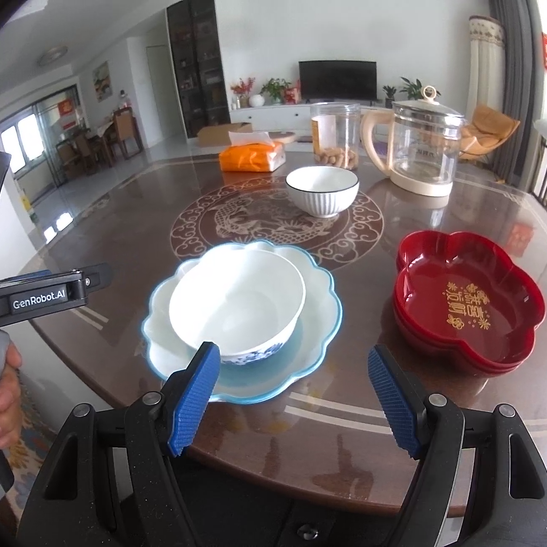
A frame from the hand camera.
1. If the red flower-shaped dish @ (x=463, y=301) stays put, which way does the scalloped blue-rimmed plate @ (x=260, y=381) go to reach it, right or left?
Right
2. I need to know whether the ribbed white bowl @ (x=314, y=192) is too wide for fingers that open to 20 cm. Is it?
No
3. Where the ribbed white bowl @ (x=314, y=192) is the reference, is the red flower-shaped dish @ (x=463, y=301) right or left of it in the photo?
Right
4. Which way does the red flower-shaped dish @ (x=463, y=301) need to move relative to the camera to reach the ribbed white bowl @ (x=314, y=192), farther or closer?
Farther
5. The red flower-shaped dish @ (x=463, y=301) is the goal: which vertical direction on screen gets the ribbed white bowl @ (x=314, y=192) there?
Down
